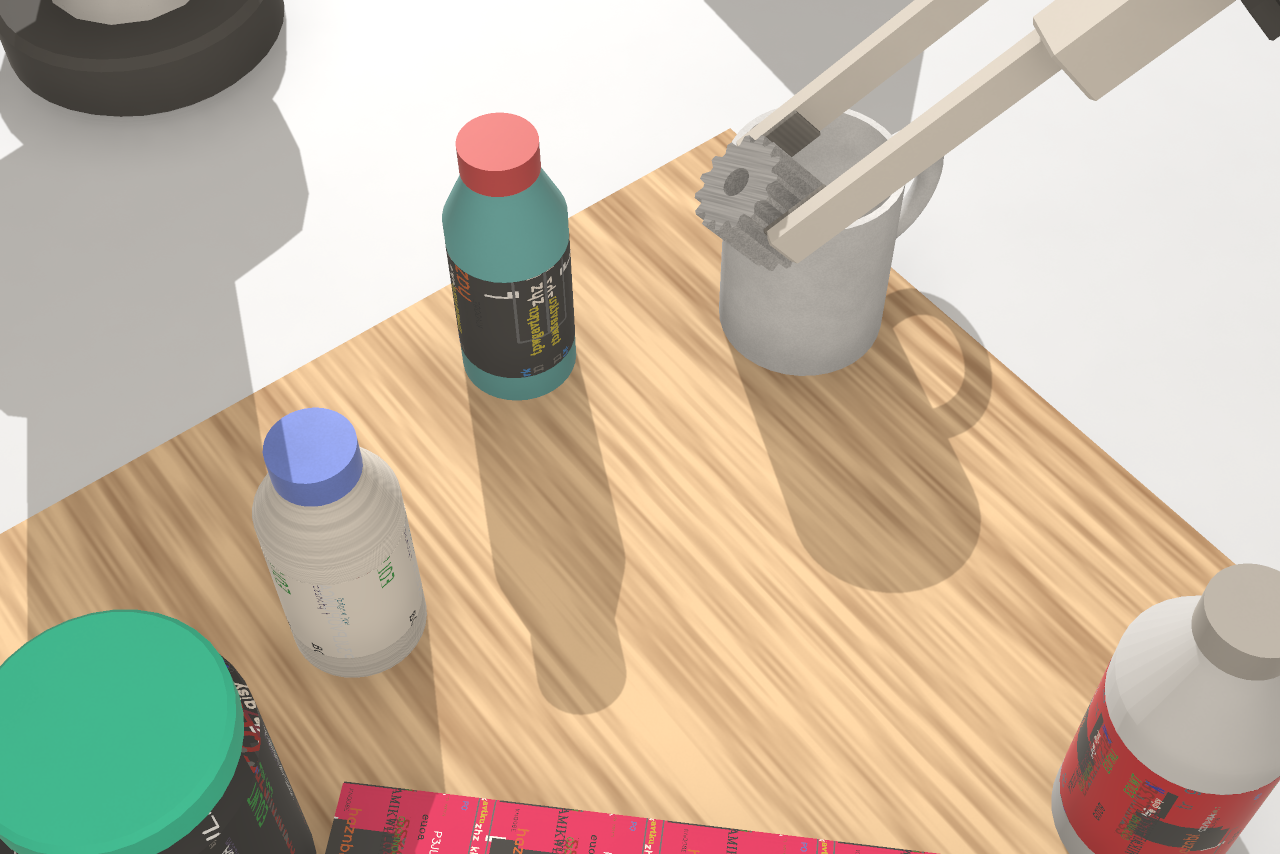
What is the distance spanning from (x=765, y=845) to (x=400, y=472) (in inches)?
8.41

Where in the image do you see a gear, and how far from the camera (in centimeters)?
(752, 196), 41.9 centimeters

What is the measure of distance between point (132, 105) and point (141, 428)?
183 mm

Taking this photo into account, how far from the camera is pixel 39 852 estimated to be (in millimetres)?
429

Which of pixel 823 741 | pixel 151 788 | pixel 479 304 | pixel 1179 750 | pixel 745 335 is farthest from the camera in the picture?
pixel 745 335

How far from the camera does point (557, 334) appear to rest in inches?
25.56

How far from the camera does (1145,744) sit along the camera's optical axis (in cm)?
47.8

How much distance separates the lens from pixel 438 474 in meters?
0.65

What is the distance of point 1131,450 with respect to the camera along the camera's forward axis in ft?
2.15

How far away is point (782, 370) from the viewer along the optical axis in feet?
2.22

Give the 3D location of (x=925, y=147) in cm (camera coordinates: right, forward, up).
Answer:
(7.0, 40.1, 6.9)

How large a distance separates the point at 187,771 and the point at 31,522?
0.772 ft

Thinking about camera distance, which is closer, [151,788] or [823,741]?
[151,788]

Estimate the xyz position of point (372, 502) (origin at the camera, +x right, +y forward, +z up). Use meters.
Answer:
(-0.088, 0.536, -0.025)

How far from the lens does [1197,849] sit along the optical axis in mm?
513

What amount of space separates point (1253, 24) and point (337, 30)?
45.3 cm

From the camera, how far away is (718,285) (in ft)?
2.32

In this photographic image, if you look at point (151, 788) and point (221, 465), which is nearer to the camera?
point (151, 788)
